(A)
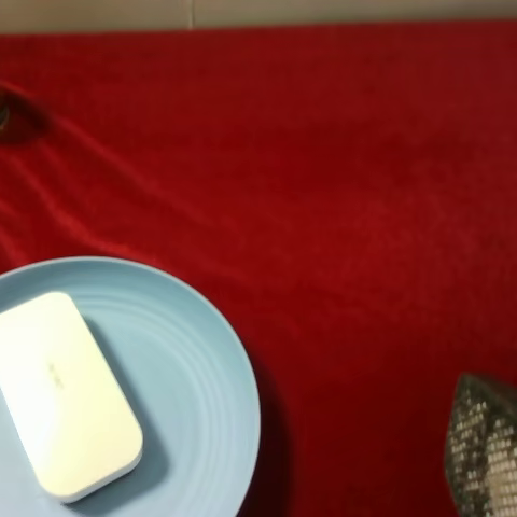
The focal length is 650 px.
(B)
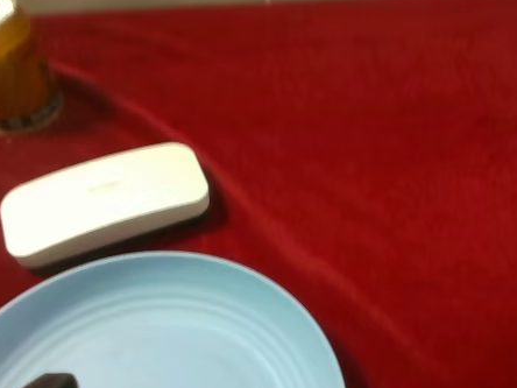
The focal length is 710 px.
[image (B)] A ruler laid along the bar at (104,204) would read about 13 cm.
